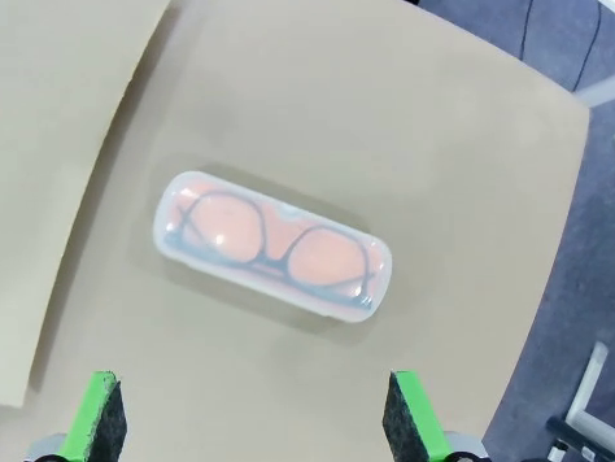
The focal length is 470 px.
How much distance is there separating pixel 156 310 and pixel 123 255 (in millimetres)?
47

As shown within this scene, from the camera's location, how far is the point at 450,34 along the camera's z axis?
0.351 meters

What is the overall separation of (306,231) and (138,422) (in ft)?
0.633

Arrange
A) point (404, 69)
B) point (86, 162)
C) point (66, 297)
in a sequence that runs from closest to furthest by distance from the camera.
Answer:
1. point (86, 162)
2. point (66, 297)
3. point (404, 69)

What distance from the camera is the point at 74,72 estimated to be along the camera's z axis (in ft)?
0.899

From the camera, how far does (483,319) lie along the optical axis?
348 mm

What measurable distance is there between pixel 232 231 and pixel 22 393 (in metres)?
0.202

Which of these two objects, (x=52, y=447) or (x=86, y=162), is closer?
(x=52, y=447)

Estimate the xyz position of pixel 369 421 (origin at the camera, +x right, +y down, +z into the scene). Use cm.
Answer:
(4.8, 14.5, 33.8)

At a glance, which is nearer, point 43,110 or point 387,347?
point 43,110

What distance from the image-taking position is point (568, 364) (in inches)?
51.61

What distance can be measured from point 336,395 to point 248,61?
256mm

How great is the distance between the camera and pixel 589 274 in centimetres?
131.9

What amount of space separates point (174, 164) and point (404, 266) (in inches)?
7.20

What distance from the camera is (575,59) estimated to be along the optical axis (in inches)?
51.69

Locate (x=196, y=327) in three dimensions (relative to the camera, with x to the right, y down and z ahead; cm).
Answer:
(-7.9, 6.9, 32.6)

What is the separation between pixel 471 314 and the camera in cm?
34.7

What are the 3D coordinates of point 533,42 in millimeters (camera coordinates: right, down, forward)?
(719, -607, 1296)

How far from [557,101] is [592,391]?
1.374 m

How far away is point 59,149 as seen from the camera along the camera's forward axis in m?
0.279

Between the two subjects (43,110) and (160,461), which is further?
(160,461)

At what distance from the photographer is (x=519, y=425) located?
50.99 inches

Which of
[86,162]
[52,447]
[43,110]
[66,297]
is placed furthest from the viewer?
[66,297]
